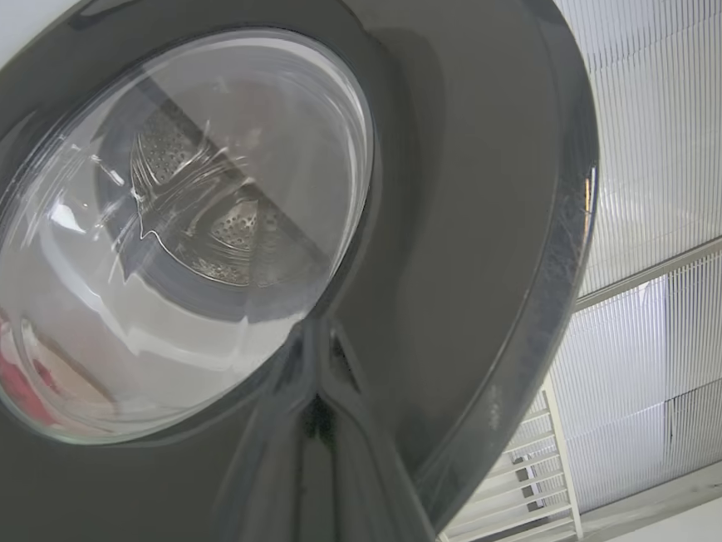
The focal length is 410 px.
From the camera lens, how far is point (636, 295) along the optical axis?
185.9 centimetres

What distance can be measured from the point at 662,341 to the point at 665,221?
0.619 m

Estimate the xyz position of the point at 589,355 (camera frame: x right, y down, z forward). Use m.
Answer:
(1.072, 0.400, 1.988)

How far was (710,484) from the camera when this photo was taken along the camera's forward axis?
7.787 feet

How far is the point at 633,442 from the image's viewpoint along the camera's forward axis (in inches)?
89.73

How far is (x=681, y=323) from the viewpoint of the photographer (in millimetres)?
1943

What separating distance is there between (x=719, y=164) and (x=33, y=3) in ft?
6.855

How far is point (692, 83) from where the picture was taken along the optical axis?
4.908ft

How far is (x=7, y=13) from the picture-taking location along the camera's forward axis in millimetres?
359

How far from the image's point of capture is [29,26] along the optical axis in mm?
365

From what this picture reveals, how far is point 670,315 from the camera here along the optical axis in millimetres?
1919

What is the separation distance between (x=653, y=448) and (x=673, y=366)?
593 millimetres

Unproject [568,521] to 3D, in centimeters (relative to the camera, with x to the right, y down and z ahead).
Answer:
(122.8, 148.2, 240.4)

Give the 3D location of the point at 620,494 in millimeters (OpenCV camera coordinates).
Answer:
(1560, 1345, 2480)

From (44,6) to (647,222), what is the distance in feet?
6.505

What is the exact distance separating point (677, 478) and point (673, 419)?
1.736 ft

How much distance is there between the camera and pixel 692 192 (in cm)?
166.9
